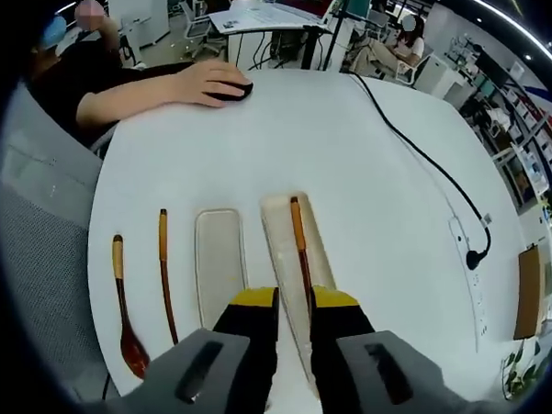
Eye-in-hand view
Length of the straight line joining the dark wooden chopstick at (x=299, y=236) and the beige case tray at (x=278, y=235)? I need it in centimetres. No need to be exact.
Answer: 2 centimetres
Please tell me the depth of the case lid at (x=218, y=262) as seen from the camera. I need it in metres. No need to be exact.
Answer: 0.19 metres
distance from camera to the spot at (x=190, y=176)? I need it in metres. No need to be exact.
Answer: 0.24 metres
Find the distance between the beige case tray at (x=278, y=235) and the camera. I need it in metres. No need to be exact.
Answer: 0.21 metres
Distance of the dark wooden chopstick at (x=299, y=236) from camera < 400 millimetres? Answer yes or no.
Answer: yes
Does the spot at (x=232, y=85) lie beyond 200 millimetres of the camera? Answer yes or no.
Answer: yes
